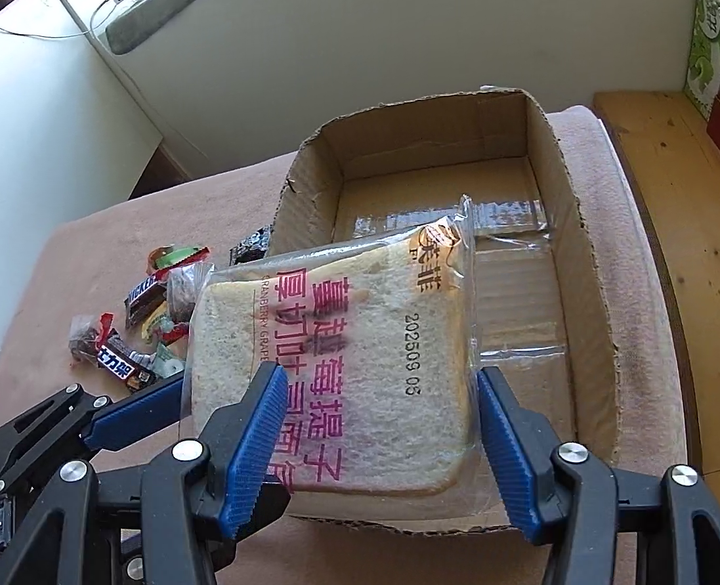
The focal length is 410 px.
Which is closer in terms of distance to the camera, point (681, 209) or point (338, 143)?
point (338, 143)

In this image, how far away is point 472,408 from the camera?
0.10 metres

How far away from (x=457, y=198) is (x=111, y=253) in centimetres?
40.8

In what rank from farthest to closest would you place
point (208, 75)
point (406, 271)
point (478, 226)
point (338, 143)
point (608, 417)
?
point (208, 75)
point (338, 143)
point (478, 226)
point (608, 417)
point (406, 271)

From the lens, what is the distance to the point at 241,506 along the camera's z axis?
0.235ft

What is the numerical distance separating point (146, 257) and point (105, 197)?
1.526 feet

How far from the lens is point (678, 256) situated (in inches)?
17.01

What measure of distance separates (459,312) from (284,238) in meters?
0.17

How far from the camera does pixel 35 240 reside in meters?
0.55

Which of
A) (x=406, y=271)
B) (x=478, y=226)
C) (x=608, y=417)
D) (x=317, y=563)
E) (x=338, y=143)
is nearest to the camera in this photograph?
(x=406, y=271)

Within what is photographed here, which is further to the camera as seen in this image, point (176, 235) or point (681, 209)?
point (681, 209)

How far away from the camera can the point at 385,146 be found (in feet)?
0.98

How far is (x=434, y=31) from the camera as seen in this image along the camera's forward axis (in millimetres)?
581

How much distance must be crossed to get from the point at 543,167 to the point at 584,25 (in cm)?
53.7

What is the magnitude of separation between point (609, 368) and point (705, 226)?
1.688 feet

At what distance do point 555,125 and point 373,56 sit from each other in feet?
1.54

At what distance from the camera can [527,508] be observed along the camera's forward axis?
0.07 meters

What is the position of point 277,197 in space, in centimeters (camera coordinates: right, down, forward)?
(-7.6, -8.7, 35.9)

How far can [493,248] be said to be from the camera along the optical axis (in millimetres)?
252

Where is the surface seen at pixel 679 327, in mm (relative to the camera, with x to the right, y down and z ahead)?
(407, 52, 397)

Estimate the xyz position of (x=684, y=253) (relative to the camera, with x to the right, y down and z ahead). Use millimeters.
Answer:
(452, -48, 429)

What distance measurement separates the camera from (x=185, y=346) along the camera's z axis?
0.31 metres
